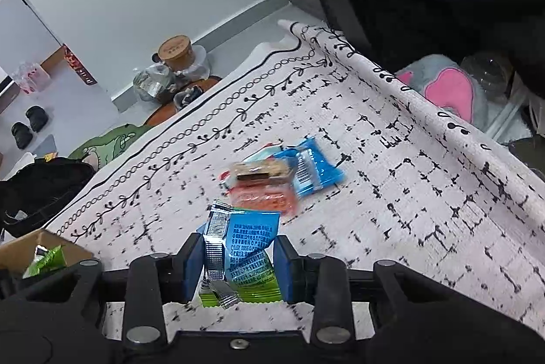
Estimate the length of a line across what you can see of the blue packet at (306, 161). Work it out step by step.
Actual size ≈ 4.5 cm
Opposite edges: (296, 145), (323, 188)
Size in the image = √((323 − 296)² + (188 − 145)²) = 51 px
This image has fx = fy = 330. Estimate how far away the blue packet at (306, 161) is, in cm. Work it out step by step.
Depth = focal length × actual size ÷ size in the image = 330 × 4.5 ÷ 51 = 29.1 cm
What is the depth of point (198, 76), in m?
1.242
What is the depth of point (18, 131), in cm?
158.5
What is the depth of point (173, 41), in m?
1.207
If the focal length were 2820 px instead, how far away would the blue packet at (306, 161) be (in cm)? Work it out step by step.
Depth = focal length × actual size ÷ size in the image = 2820 × 4.5 ÷ 51 = 248.8 cm
